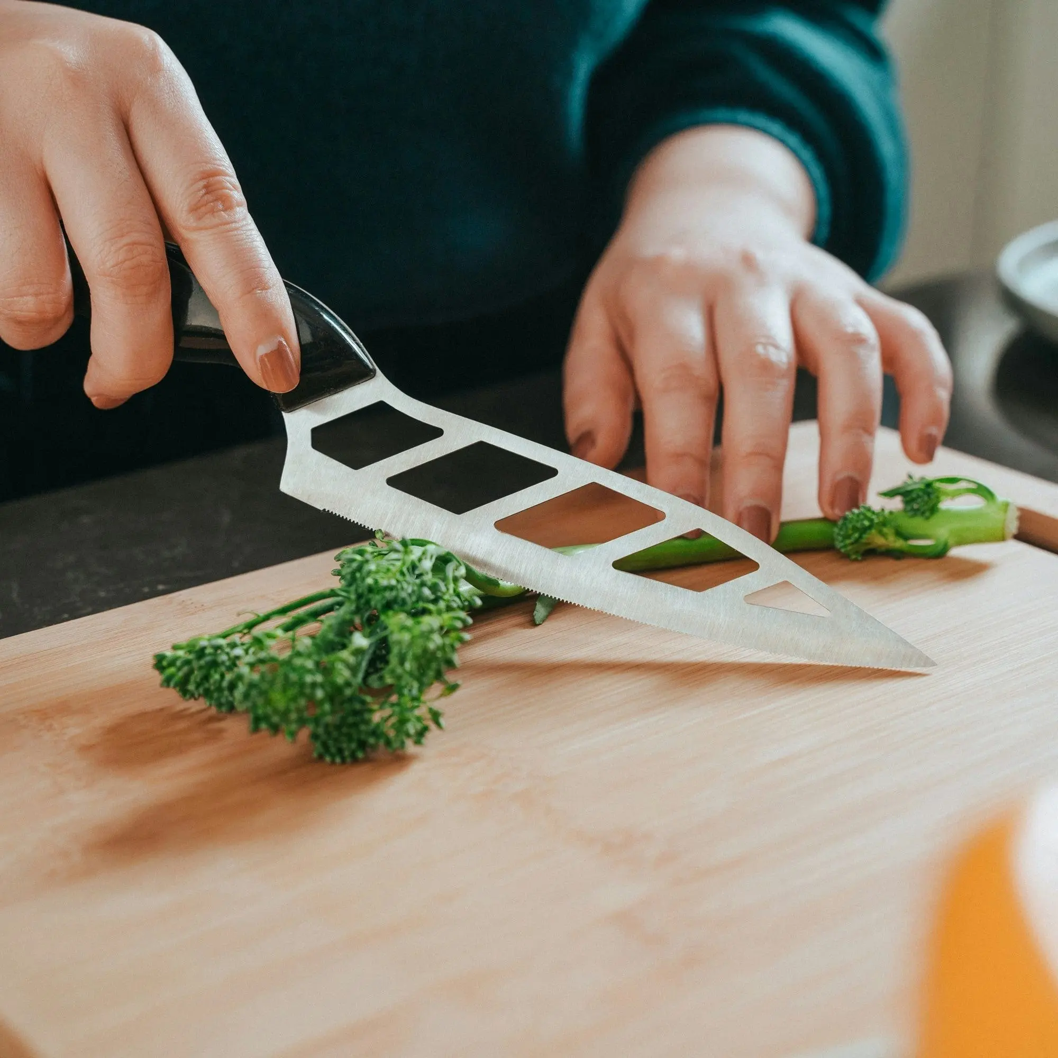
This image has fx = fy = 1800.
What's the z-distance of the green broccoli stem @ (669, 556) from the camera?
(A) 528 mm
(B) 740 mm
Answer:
(A) 528 mm
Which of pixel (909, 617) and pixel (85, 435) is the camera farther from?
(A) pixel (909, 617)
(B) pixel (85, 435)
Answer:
(B) pixel (85, 435)
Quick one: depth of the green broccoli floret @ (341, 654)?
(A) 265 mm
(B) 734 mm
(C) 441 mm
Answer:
(C) 441 mm
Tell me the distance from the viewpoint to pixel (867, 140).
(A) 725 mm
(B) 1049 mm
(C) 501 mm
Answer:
(A) 725 mm
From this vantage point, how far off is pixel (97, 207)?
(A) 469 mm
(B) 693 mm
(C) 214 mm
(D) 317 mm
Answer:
(A) 469 mm
